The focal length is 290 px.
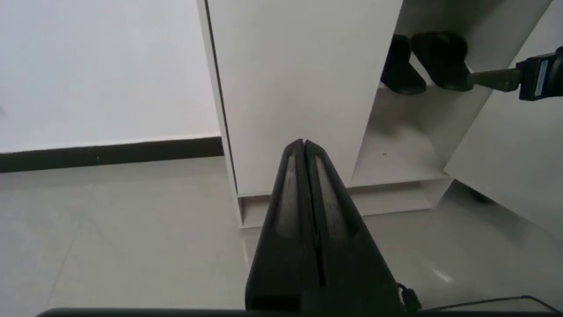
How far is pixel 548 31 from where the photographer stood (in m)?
0.33

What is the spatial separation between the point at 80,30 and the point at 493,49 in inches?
25.38

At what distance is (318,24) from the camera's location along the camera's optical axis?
0.30 metres

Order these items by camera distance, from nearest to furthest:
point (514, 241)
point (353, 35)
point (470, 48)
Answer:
1. point (353, 35)
2. point (470, 48)
3. point (514, 241)

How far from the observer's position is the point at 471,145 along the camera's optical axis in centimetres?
46.1

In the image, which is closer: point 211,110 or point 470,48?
point 470,48

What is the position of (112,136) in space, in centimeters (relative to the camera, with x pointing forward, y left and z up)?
(61.0, 36.2, 5.3)

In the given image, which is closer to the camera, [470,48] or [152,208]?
[470,48]

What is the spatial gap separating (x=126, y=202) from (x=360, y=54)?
0.54 m

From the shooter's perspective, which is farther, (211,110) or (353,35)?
(211,110)

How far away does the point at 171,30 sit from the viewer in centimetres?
48.8

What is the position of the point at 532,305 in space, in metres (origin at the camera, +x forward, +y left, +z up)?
(0.505, -0.444, -0.255)

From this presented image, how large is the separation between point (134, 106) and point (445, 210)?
0.69m

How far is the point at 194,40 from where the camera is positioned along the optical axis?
503 millimetres

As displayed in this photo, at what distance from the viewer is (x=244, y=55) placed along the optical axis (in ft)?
1.02

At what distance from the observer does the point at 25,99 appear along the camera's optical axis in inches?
21.05

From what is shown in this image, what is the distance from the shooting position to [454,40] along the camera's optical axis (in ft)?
1.53

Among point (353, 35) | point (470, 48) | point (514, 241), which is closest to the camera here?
point (353, 35)

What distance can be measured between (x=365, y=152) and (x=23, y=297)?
0.66 m

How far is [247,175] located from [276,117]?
0.12 meters

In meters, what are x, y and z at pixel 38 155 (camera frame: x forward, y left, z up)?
(0.608, 0.521, 0.012)

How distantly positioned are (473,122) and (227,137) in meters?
0.38

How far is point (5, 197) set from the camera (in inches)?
23.66
